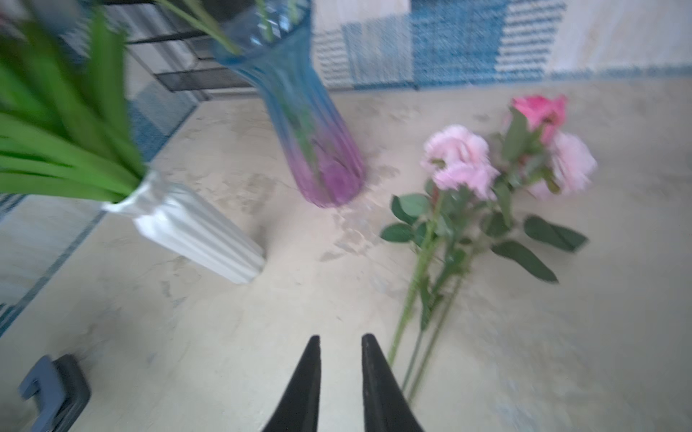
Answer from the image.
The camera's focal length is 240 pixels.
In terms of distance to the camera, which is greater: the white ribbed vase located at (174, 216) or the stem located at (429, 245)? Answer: stem
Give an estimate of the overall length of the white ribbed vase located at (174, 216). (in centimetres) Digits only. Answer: 18.0
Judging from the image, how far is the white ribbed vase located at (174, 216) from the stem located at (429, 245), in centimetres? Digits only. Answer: 28.3
